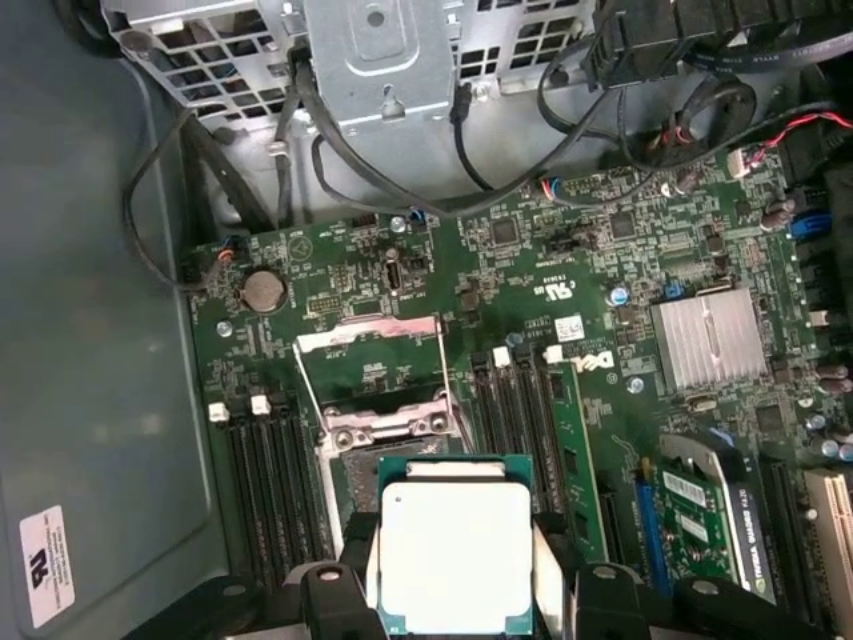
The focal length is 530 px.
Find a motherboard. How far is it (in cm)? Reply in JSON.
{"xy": [629, 343], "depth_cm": 25.8}
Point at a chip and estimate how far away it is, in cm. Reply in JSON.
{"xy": [504, 230], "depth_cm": 26.4}
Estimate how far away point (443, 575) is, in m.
0.150
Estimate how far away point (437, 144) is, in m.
0.279
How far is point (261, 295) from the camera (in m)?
0.260
